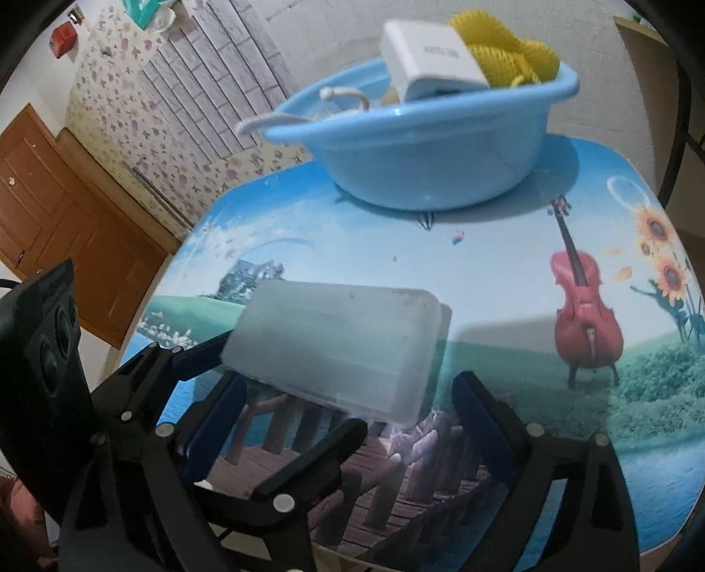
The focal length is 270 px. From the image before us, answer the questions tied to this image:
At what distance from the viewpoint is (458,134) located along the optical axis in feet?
0.351

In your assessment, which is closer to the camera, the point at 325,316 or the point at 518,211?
the point at 325,316

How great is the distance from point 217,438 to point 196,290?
22.4 centimetres

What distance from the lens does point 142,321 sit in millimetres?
291

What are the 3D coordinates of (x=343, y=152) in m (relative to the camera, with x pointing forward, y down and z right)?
(0.140, -0.083, -0.004)

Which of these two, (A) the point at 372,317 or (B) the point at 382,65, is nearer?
(A) the point at 372,317

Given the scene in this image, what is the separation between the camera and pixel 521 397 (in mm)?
100

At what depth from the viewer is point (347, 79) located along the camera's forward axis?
0.234 m

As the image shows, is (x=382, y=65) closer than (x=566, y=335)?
No

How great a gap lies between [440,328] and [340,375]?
0.060m

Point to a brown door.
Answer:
(57,220)

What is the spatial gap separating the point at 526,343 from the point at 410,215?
124 millimetres

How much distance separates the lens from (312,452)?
0.085m

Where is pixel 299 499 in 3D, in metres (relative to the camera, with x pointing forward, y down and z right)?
(0.068, 0.066, -0.016)

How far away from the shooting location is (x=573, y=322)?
0.105 m

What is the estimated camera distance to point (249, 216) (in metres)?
0.302

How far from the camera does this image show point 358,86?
0.240 meters

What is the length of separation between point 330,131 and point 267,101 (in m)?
0.818
